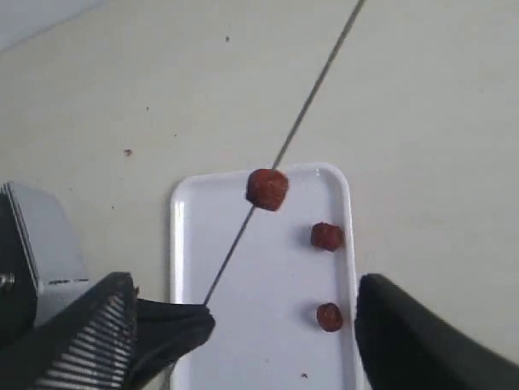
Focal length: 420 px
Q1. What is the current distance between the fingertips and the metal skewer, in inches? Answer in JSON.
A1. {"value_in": 12.5}

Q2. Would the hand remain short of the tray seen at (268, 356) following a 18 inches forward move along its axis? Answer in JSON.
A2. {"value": false}

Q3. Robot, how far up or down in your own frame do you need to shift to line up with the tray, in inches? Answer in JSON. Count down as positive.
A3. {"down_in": 8.8}

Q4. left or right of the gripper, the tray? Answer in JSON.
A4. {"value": "right"}

